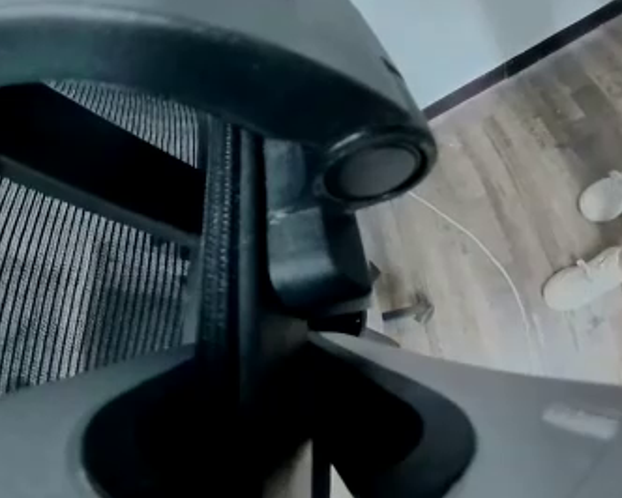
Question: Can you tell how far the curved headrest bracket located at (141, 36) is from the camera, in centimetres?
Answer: 3.3 cm

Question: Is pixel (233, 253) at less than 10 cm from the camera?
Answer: yes

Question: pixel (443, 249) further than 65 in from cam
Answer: no

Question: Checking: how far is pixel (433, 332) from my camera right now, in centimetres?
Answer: 88.5 cm

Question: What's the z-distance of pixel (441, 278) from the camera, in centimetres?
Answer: 90.0 cm

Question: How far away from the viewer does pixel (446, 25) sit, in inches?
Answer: 25.4 in

